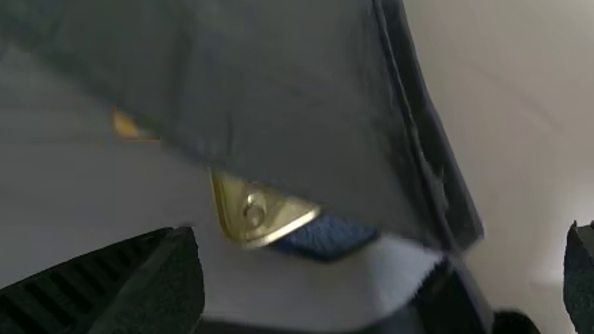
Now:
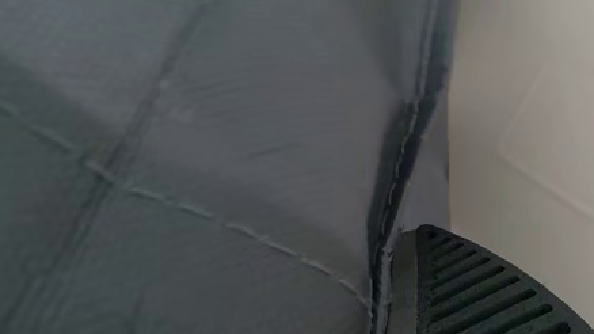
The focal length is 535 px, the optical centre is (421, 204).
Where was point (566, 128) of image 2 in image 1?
[463, 123]
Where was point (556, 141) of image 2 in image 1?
[452, 136]
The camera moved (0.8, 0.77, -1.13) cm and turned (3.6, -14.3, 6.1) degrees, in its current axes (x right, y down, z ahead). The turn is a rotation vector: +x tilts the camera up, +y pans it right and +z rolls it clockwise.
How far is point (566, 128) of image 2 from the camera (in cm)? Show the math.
In image 1: (463, 123)
Lens distortion: small
With the camera's turn undone = (463, 123) rotated by (-3.6, 14.3, -6.1) degrees = (594, 142)
Shift in x = 594 − 566 = 28 px
Pixels from centre = 594 − 421 = 173 px
Depth = (focal length × move right − pixels from centre × move ahead) ÷ shift = (535 × 0.8 − 173 × (-1.13)) ÷ 28 = (428 − (-195.49)) ÷ 28 = 623.49 ÷ 28 = 22.3 cm
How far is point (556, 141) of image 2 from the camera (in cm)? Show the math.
In image 1: (452, 136)
Lens distortion: small
With the camera's turn undone = (452, 136) rotated by (-3.6, 14.3, -6.1) degrees = (584, 157)
Shift in x = 584 − 556 = 28 px
Pixels from centre = 584 − 421 = 163 px
Depth = (focal length × move right − pixels from centre × move ahead) ÷ shift = (535 × 0.8 − 163 × (-1.13)) ÷ 28 = (428 − (-184.19)) ÷ 28 = 612.19 ÷ 28 = 21.9 cm
